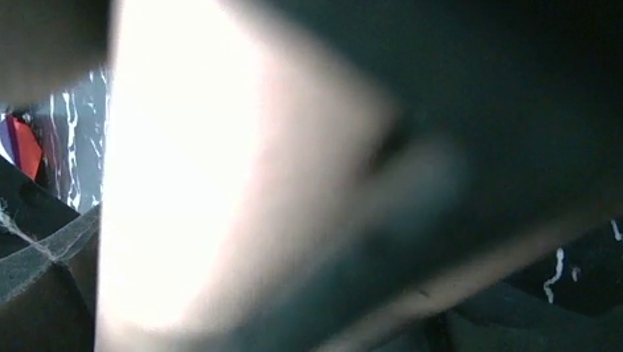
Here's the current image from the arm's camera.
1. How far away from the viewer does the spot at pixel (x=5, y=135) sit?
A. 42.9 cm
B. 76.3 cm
A
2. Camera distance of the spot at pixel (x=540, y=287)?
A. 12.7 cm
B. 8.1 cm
A
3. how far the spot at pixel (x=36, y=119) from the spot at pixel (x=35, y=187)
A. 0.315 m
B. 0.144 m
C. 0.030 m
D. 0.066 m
A
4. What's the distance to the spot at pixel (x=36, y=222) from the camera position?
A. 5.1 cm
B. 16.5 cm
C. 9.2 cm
B
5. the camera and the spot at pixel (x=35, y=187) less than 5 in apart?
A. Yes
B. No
B
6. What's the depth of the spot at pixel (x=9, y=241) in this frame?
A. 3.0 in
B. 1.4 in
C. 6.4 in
C
